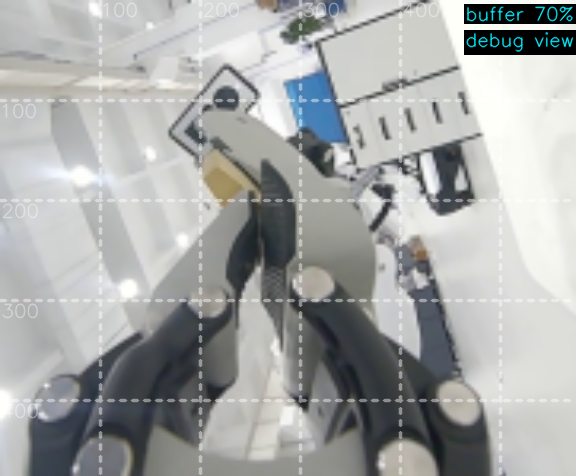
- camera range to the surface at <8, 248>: 310.8 cm
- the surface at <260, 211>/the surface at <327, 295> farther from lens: the surface at <260, 211>
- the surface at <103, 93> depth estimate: 432.7 cm
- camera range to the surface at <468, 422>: 7.3 cm
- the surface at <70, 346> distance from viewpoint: 347.0 cm
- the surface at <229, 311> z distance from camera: 8.5 cm
